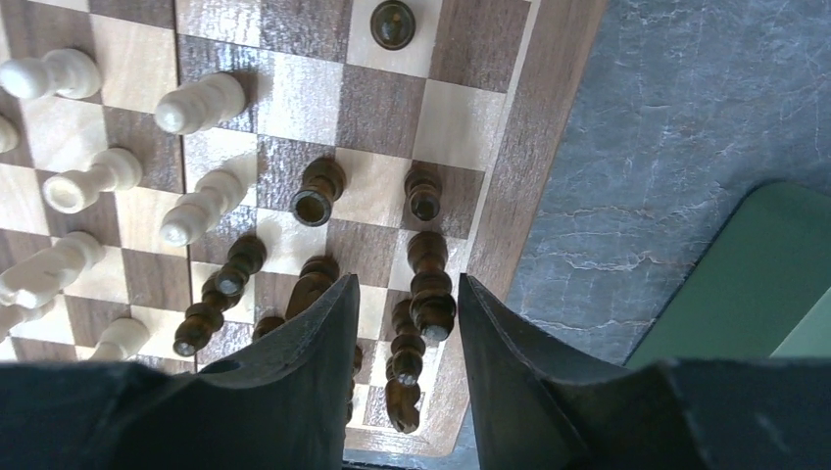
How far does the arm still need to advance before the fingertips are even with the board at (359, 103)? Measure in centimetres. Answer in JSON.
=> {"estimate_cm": 5.6}
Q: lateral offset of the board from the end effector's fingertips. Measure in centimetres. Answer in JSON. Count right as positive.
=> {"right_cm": -1.8}
